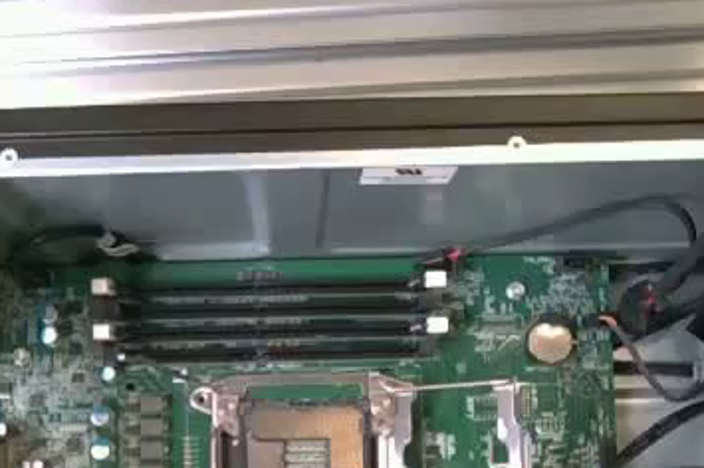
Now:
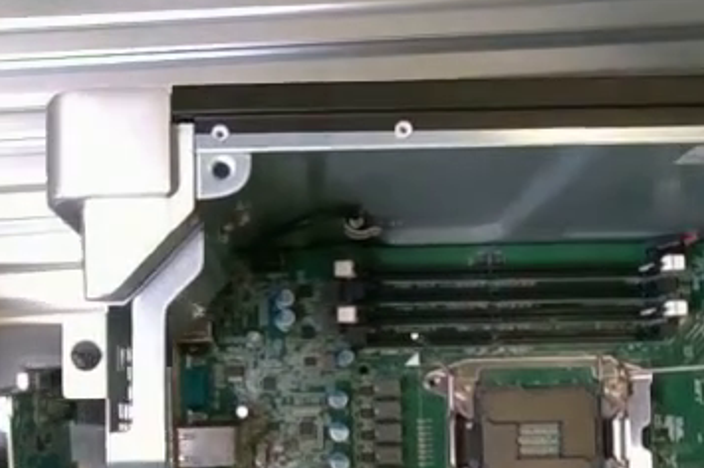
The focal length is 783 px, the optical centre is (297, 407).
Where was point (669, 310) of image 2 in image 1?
[430, 327]
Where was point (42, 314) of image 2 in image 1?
out of view
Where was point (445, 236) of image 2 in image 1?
[209, 252]
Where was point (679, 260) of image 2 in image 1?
[440, 276]
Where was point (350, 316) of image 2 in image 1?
[104, 333]
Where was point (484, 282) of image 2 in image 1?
[253, 298]
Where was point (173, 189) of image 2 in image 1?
out of view
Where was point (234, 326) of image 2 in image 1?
[3, 342]
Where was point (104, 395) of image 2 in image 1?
out of view
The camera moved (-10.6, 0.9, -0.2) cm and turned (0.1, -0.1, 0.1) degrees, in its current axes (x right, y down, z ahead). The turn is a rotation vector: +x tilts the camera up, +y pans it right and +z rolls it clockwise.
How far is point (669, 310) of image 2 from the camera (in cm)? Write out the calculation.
Match in image 1: (430, 327)
Lens distortion: small
Corrected for the turn = (430, 327) rotated by (-0.1, 0.1, -0.1) degrees = (431, 328)
Shift in x = 431 - 669 = -238 px
Pixels from centre = 431 - 297 = 134 px
Depth = (focal length · move right - pixels from centre · move ahead) / shift = (783 · (-10.6) - 134 · (-0.2)) / (-238) = (-8299.8 - (-26.8)) / (-238) = -8273 / (-238) = 34.8 cm
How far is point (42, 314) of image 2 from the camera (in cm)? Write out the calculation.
Match in image 1: out of view, so can't triangulate
Estimated depth ≈ 37.7 cm
